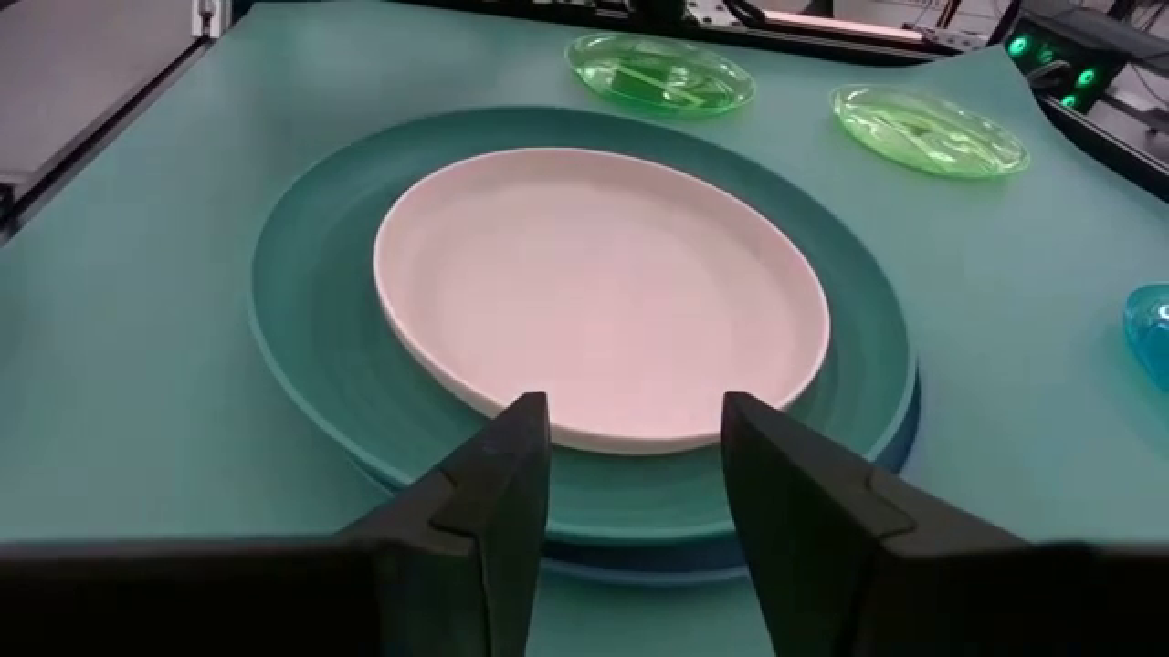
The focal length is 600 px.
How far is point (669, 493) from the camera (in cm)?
19.3
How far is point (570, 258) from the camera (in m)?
0.28
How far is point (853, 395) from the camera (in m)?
0.22
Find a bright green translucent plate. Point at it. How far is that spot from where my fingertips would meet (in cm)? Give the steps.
Where the fingertips would meet: pixel (642, 432), depth ≈ 10.9 cm
Bright green translucent plate: pixel (932, 135), depth ≈ 48.7 cm
Forward = object depth − fingertip depth = 48.7 − 10.9 = 37.8 cm
Right of the fingertips ≈ 27.6 cm
Down from the fingertips ≈ -18.0 cm
Total distance = √(forward² + right² + down²) = √(37.8² + 27.6² + (-18.0)²) = 50.1 cm
